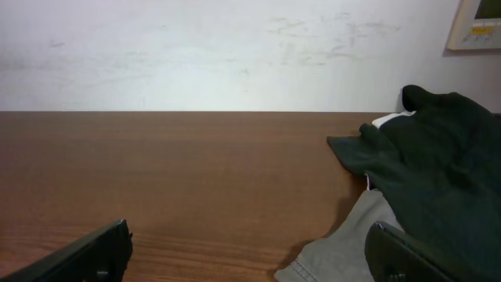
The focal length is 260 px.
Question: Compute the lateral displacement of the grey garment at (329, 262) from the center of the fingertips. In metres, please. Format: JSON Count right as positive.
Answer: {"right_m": 0.082}

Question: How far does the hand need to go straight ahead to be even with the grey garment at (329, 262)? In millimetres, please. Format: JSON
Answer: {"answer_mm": 110}

